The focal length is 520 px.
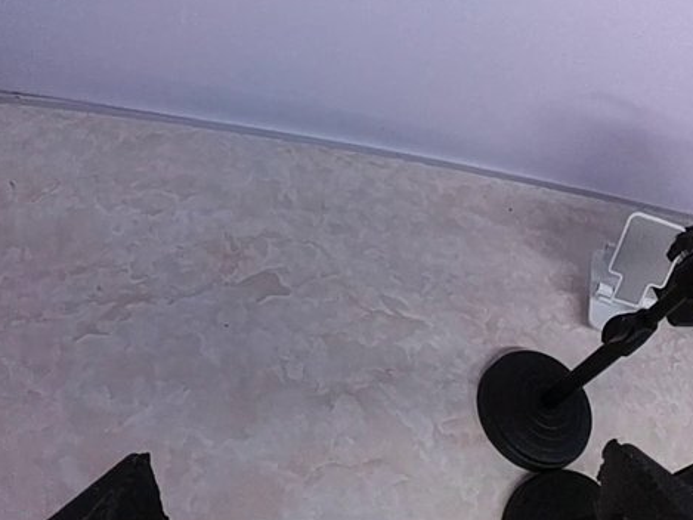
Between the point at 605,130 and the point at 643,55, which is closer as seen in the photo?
the point at 643,55

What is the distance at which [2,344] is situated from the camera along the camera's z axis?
322mm

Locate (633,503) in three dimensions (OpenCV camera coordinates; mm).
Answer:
(51, 45, 78)

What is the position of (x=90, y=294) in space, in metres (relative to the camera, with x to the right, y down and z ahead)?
(-0.198, 0.029, 0.371)

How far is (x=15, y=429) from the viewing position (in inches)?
11.45

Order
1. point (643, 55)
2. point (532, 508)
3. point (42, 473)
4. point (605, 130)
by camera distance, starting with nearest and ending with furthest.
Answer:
point (42, 473) < point (532, 508) < point (643, 55) < point (605, 130)

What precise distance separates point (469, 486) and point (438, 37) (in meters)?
0.43

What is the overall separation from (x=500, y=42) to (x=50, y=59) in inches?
19.32

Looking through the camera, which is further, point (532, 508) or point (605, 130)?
point (605, 130)

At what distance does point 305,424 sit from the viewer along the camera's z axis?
1.187 ft

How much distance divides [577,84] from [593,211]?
17.9 cm

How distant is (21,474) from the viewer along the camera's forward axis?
274 millimetres

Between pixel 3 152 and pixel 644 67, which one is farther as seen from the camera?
pixel 644 67

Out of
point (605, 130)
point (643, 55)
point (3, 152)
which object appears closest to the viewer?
point (3, 152)

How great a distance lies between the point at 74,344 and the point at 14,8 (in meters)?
0.36

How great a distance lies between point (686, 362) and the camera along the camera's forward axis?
517 mm

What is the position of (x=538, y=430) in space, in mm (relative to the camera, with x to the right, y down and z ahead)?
(154, 141, 390)

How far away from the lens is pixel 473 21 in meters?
0.49

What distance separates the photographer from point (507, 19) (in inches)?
19.43

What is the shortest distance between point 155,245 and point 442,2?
1.182ft

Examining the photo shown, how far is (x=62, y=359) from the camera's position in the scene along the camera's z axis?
0.33 metres

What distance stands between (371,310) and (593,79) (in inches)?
15.66

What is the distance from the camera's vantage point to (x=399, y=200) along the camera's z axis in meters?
0.54
